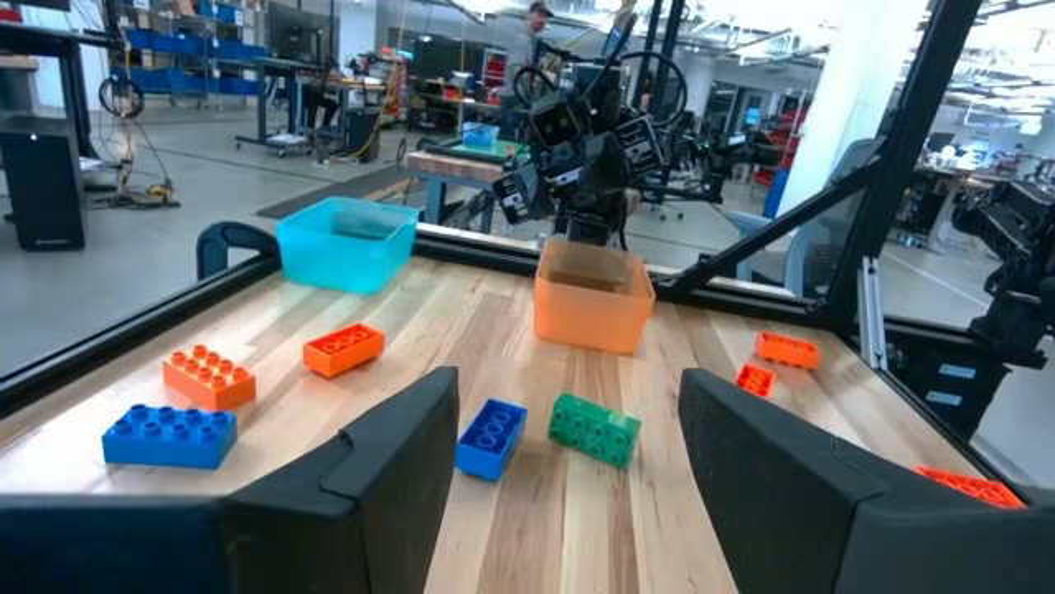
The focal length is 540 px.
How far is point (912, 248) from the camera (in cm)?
445.1
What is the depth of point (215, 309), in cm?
52.0
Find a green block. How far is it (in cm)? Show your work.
Position in the image: (595, 428)
Edges: (551, 415), (633, 445)
Apparent span = sqrt((633 - 551)^2 + (445 - 415)^2) = 87 px
Actual span: about 6.4 cm
Depth = focal length * actual span / apparent span = 540 * 6.4 / 87 = 39.7 cm
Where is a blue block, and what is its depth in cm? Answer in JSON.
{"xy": [492, 438], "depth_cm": 36.3}
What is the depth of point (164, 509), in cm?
3.6
